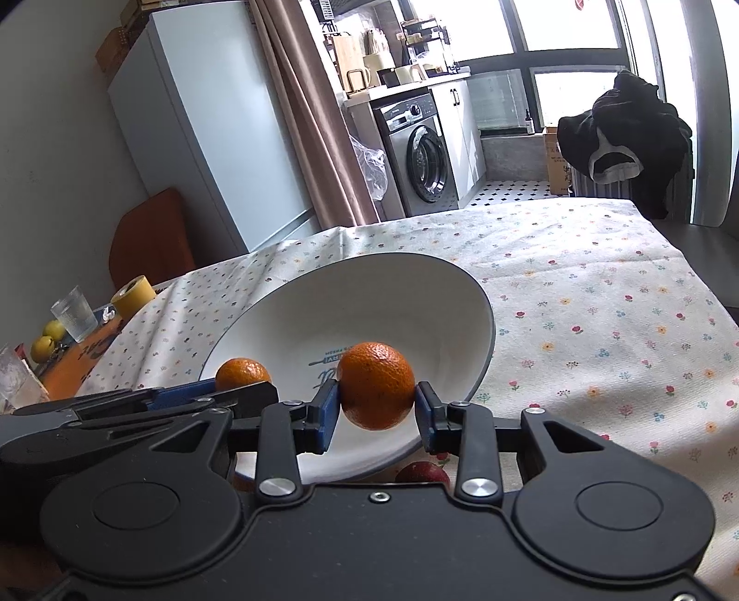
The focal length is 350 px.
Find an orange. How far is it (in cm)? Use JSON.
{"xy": [377, 384], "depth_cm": 13.0}
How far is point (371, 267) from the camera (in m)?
0.290
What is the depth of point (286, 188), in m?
1.091
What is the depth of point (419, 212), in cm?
175.4
